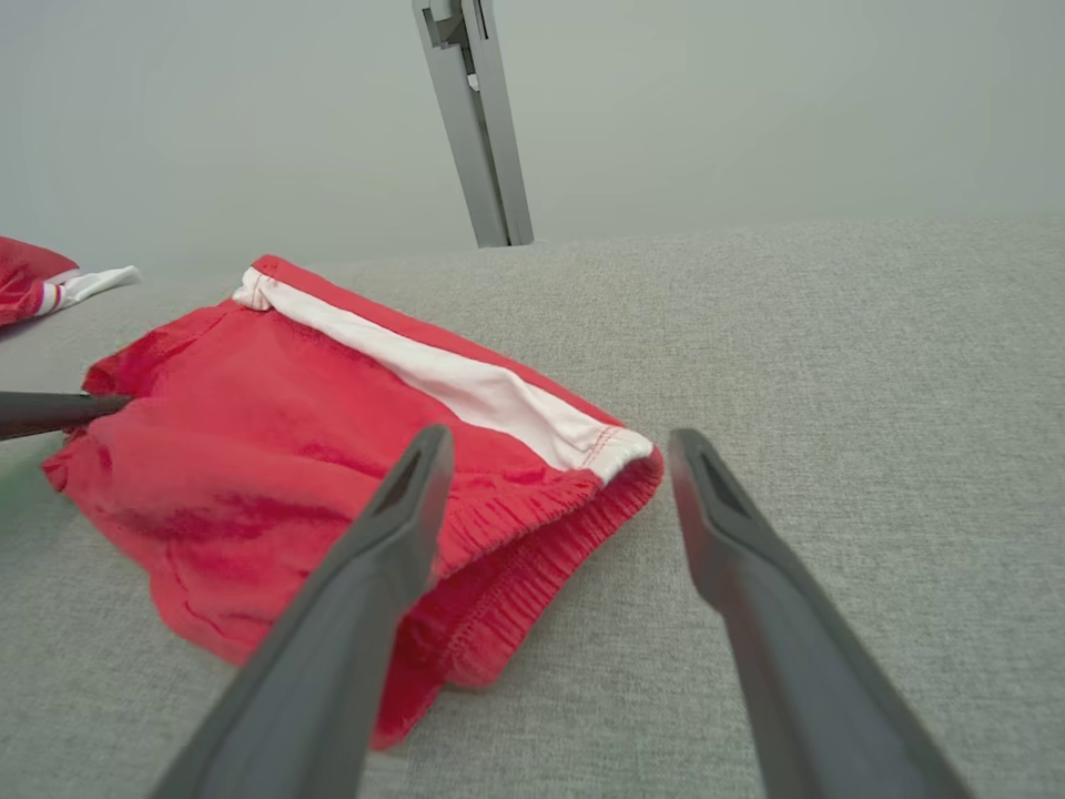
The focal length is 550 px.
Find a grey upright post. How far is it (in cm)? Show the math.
Position in the image: (480, 121)
Opposite edges: (445, 126), (510, 115)
Size in the image = √((510 − 445)² + (126 − 115)²) = 66 px
Physical size ≈ 7.8 cm
Distance from the camera = focal length × physical size ÷ size in the image = 550 × 7.8 ÷ 66 = 65.0 cm
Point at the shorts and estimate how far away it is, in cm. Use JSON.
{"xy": [297, 444], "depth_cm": 23.1}
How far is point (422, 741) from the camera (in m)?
0.153
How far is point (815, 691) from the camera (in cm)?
6.0
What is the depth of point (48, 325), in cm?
43.3
